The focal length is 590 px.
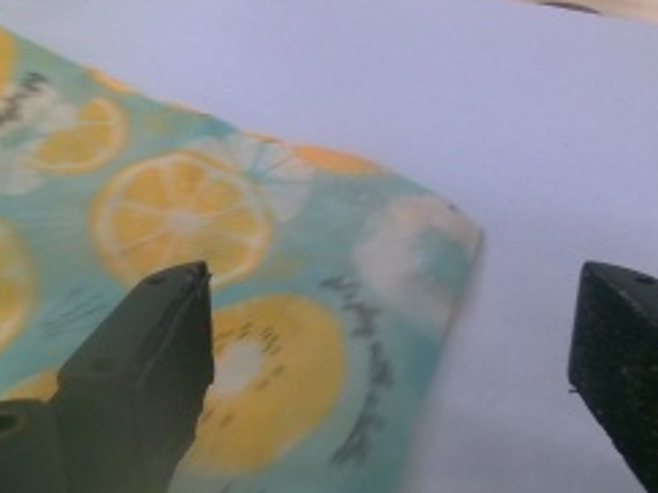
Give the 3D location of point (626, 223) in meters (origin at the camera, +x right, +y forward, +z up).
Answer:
(0.086, 0.168, 0.007)

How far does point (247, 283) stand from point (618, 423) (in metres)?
0.099

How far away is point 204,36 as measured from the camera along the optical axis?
24.8 cm

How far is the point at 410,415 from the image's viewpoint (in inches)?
5.32

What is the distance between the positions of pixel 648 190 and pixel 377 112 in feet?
0.296

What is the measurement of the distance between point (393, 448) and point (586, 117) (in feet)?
0.433

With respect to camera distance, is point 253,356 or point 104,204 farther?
point 104,204

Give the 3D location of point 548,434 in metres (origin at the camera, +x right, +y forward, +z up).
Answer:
(0.049, 0.130, -0.042)

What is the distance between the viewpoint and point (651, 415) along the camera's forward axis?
0.256ft

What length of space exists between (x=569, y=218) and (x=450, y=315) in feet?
0.164

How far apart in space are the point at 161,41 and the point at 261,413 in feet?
0.579

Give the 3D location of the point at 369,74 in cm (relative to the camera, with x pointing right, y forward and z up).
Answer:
(1.5, 22.1, 6.4)

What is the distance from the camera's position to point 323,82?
22.0 cm

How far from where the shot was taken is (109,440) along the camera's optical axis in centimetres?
6.6

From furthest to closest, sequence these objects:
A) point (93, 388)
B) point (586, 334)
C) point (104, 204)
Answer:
point (104, 204) → point (586, 334) → point (93, 388)

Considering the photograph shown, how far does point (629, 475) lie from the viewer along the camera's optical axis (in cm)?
12.2

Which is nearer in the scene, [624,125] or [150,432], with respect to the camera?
[150,432]

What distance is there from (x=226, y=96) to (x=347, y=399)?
0.129 meters

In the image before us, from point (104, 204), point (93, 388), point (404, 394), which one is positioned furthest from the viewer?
point (104, 204)

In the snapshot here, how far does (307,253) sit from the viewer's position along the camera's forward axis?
0.553 feet

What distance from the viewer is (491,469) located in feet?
0.411

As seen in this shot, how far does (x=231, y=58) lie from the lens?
0.235m

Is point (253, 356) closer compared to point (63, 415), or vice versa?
point (63, 415)
